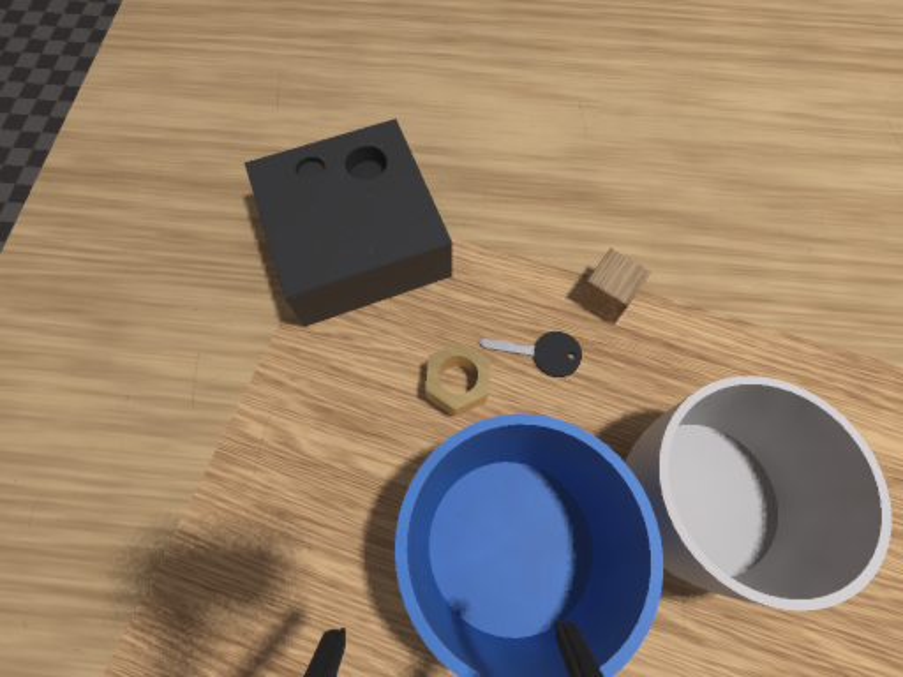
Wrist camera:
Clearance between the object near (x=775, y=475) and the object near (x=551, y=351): 4.7 cm
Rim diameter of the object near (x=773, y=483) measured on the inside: 7.9 cm
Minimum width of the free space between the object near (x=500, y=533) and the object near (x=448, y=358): 2.3 cm
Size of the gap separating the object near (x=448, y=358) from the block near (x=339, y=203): 4.6 cm
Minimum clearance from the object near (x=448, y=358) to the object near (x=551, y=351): 0.9 cm
